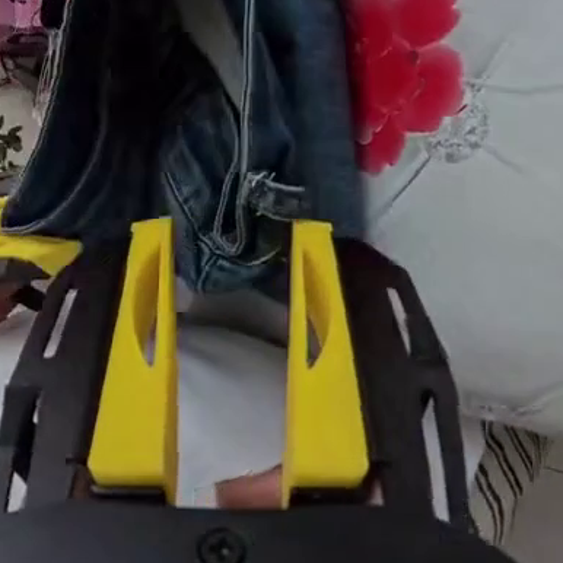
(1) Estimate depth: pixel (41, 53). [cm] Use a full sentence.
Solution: Pixel (41, 53) sits 116.8 centimeters from the camera.
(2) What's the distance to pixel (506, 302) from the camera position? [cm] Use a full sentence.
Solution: Pixel (506, 302) is at a depth of 18.8 centimeters.
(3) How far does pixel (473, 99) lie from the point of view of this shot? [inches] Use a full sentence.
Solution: Seen from the camera, pixel (473, 99) lies at a depth of 6.9 inches.
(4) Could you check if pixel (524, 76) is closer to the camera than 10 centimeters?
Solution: No.
